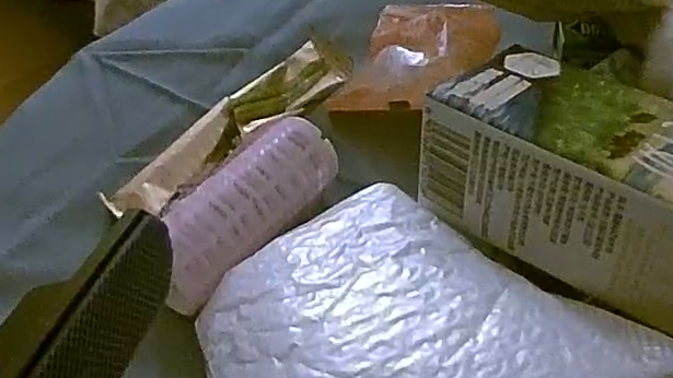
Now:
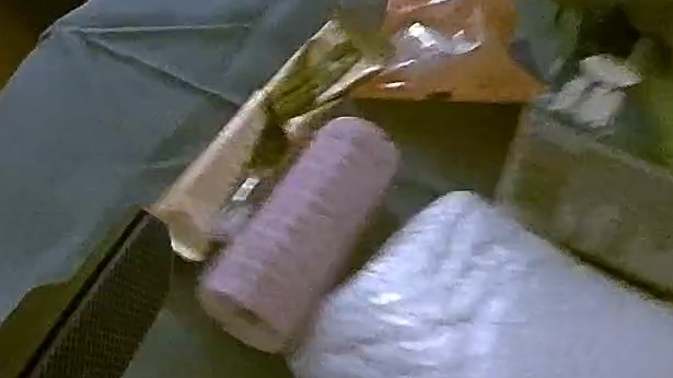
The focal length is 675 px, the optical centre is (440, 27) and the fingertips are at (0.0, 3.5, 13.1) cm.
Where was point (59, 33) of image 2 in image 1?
[80, 57]
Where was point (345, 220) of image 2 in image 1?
[272, 205]
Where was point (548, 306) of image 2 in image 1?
[420, 279]
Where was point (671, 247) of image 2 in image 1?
[571, 237]
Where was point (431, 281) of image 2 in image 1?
[318, 253]
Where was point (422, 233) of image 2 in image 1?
[331, 215]
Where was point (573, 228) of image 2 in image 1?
[478, 217]
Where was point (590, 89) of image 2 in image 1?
[497, 80]
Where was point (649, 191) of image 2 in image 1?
[540, 175]
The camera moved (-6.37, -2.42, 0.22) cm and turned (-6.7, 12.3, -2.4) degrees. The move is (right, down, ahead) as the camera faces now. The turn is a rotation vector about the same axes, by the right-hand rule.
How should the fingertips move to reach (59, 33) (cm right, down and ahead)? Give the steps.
Same point in image 1: (80, 57)
Lens distortion: large, but it has little effect on this depth
With the camera's turn undone = (80, 57) rotated by (6.7, -12.3, 2.4) degrees = (-135, -45)
Disparity in x = -135 − 59 = -194 px
Pixels from centre = -135 − 440 = -575 px
Depth = (focal length × move right − pixels from centre × move ahead) ÷ disparity = (675 × (-6.37) − (-575) × 0.22) ÷ (-194) = (-4299.75 − (-126.5)) ÷ (-194) = -4173.25 ÷ (-194) = 21.5 cm
Right of the camera ≈ -13.7 cm
Down from the camera ≈ 0.2 cm
From the fingertips = (right, down, depth) − fingertips = (-13.7, 0.2, 21.5) − (0.0, 3.5, 13.1) = (-13.7, -3.3, 8.4) cm
Between the fingers? no
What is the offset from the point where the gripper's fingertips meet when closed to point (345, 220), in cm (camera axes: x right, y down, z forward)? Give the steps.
Same point in image 1: (272, 205)
Lens distortion: small
With the camera's turn undone = (272, 205) rotated by (6.7, -12.3, 2.4) degrees = (107, 123)
Disparity in x = 107 − 345 = -238 px
Pixels from centre = 107 − 440 = -333 px
Depth = (focal length × move right − pixels from centre × move ahead) ÷ disparity = (675 × (-6.37) − (-333) × 0.22) ÷ (-238) = (-4299.75 − (-73.26)) ÷ (-238) = -4226.49 ÷ (-238) = 17.8 cm
Right of the camera ≈ -2.6 cm
Down from the camera ≈ 5.3 cm
From the fingertips = (right, down, depth) − fingertips = (-2.6, 5.3, 17.8) − (0.0, 3.5, 13.1) = (-2.6, 1.8, 4.7) cm
Between the fingers? no
